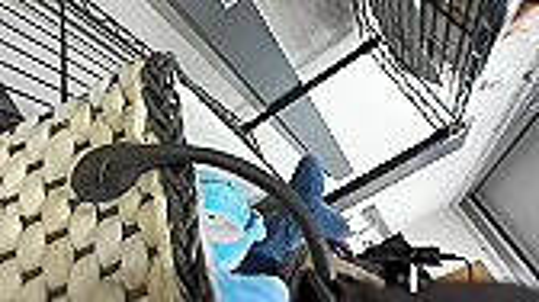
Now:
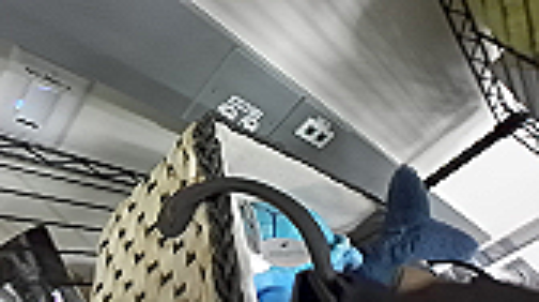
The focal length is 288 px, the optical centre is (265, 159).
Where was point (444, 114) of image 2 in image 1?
[328, 26]
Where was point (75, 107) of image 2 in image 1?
out of view
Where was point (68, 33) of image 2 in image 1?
out of view
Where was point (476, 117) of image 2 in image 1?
[351, 38]
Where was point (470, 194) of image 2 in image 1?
[342, 118]
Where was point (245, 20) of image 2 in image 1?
out of view
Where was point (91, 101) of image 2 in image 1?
out of view
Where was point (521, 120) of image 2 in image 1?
[377, 40]
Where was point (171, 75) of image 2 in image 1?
out of view
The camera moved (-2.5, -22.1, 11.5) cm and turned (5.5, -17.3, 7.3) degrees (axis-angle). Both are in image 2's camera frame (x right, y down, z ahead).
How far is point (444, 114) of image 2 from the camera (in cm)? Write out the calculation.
Match in image 1: (328, 26)
Lens distortion: small
Corrected for the turn = (328, 26) rotated by (-5.5, 17.3, -7.3) degrees = (406, 33)
Disparity in y = 33 - 114 = -81 px
Pixels from centre = 33 - 159 = -126 px
Depth = (focal length * move down - pixels from centre * move ahead) / disparity = (288 * (-22.1) - (-126) * 11.5) / (-81) = (-6364.8 - (-1449)) / (-81) = -4915.8 / (-81) = 60.7 cm
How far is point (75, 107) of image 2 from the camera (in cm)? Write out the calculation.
Match in image 1: out of view, so can't triangulate
Depth: about 36.5 cm
